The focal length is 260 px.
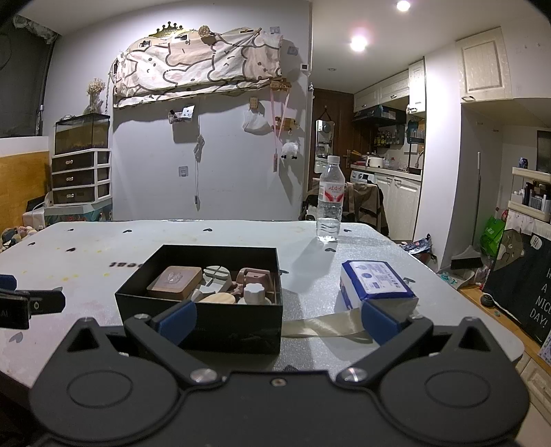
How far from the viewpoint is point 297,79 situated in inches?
45.96

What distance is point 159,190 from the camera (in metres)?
1.289

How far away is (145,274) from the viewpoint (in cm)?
32.7

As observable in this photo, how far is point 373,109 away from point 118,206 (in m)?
2.775

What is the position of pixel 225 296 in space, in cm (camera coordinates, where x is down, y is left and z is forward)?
(8.0, 7.6, 34.1)

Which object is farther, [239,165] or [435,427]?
[239,165]

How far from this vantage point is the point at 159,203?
51.55 inches

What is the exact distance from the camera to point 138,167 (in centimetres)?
123.2

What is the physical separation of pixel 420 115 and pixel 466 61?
2.583 feet

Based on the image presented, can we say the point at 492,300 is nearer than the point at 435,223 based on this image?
Yes

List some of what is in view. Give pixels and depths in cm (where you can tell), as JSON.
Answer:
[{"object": "black open box", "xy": [203, 320], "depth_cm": 25.2}, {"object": "water bottle", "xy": [331, 199]}, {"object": "brown square block", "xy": [174, 284], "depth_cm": 33.1}, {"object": "beige ribbon", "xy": [324, 327], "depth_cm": 31.1}, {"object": "white knob", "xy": [254, 292], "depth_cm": 33.4}]

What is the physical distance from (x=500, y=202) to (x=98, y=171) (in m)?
2.646

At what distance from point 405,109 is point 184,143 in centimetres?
246.8

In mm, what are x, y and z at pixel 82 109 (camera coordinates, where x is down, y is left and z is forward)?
(-774, 1192, 1040)

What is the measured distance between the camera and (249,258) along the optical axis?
0.412m

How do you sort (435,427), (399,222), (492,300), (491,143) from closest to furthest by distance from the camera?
(435,427), (492,300), (491,143), (399,222)

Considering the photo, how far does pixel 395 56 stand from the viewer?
163.1 centimetres

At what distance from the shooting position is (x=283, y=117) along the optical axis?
122.5cm
